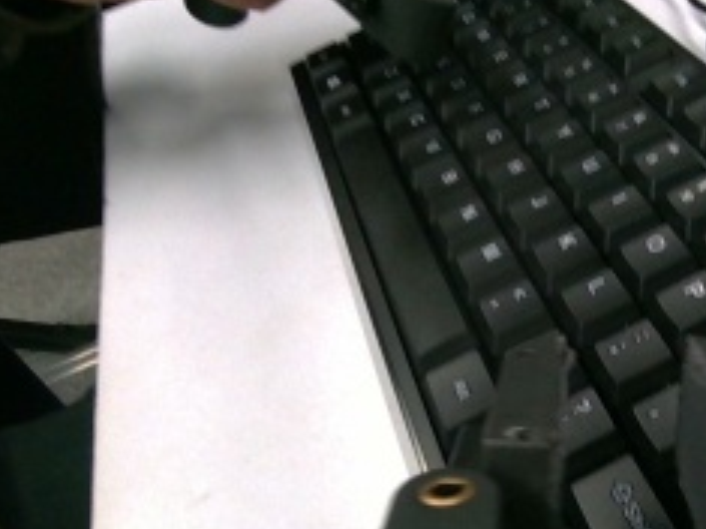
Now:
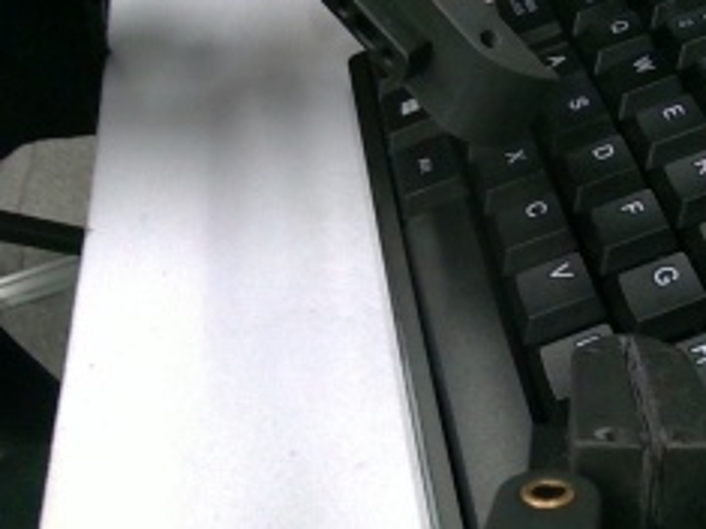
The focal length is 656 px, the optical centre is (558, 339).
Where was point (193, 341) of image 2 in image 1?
[206, 259]
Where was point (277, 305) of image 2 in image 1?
[263, 228]
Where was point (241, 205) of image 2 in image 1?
[229, 179]
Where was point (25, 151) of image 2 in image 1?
out of view
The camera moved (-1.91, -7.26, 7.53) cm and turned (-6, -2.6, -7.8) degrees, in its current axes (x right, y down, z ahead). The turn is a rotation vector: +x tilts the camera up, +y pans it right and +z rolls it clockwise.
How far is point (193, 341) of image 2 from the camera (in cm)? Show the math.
Same point in image 1: (206, 259)
Lens distortion: small
Without the rotation = (206, 259) rotated by (6, 2.6, 7.8) degrees = (255, 146)
Disparity in y = 146 − 341 = -195 px
Pixels from centre = 146 − 339 = -193 px
Depth = (focal length × move down − pixels from centre × move ahead) / disparity = (656 × (-7.26) − (-193) × 7.53) / (-195) = (-4762.56 − (-1453.29)) / (-195) = -3309.27 / (-195) = 17.0 cm
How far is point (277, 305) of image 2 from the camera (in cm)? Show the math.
Same point in image 1: (263, 228)
Lens distortion: small
Without the rotation = (263, 228) rotated by (6, 2.6, 7.8) degrees = (313, 121)
Disparity in y = 121 − 305 = -184 px
Pixels from centre = 121 − 339 = -218 px
Depth = (focal length × move down − pixels from centre × move ahead) / disparity = (656 × (-7.26) − (-218) × 7.53) / (-184) = (-4762.56 − (-1641.54)) / (-184) = -3121.02 / (-184) = 17.0 cm
